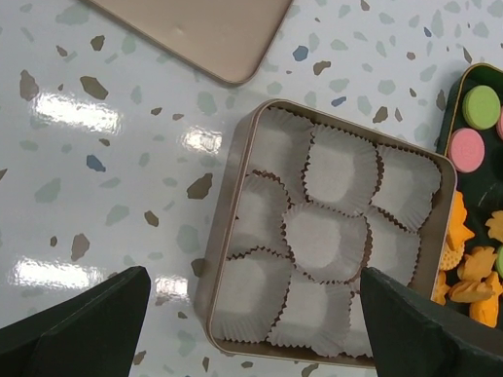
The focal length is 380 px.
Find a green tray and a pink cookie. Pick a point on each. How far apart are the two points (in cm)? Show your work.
Green tray: at (488, 190), depth: about 40.3 cm
Pink cookie: at (467, 151), depth: about 38.0 cm
Difference in the image plane: about 5.1 cm
Depth difference = 40.3 - 38.0 = 2.3 cm
Total distance = sqrt(difference in the image plane^2 + depth difference^2) = sqrt(5.1^2 + 2.3^2) = 5.6 cm
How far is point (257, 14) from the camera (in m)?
0.313
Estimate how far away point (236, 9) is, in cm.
30.8
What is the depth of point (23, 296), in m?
0.269
